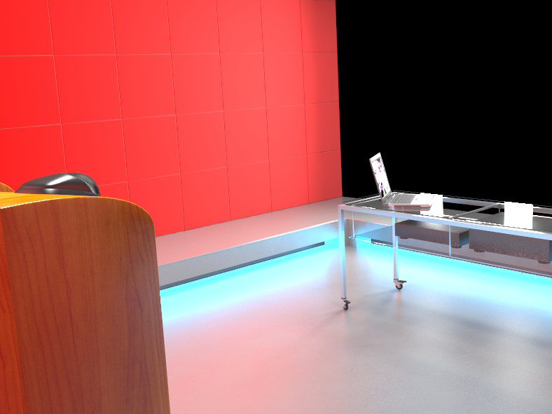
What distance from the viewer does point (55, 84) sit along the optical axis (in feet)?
14.7

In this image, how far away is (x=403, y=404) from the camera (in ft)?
9.14

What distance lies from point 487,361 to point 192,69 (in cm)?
334

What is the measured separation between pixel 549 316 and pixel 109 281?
3523 millimetres

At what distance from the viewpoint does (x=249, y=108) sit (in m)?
5.69

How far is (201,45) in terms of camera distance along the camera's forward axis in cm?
528

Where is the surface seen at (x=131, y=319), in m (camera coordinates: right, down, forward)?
(-0.18, 0.14, 0.78)

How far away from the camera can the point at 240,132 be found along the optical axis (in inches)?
223

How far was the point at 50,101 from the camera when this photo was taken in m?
4.47

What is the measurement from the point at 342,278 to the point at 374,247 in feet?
5.19

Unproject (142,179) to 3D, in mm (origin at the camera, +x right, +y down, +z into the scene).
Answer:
(-1093, -224, 5038)

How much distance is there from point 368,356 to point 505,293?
1363 mm

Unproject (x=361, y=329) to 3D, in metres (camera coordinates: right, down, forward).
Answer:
(0.49, 0.71, 3.65)

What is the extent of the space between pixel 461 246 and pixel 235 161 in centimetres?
262

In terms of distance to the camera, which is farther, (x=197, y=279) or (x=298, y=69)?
(x=298, y=69)

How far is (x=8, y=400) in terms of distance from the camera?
0.66m

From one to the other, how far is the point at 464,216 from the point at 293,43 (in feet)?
10.6

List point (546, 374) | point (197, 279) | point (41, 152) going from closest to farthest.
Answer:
1. point (546, 374)
2. point (41, 152)
3. point (197, 279)

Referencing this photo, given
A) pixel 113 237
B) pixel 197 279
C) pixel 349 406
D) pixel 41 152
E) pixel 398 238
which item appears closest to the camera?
pixel 113 237

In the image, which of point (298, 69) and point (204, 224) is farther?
point (298, 69)

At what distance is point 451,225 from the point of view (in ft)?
11.9

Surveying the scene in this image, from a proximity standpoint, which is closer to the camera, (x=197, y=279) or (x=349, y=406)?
(x=349, y=406)

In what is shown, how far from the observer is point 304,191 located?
6.26m
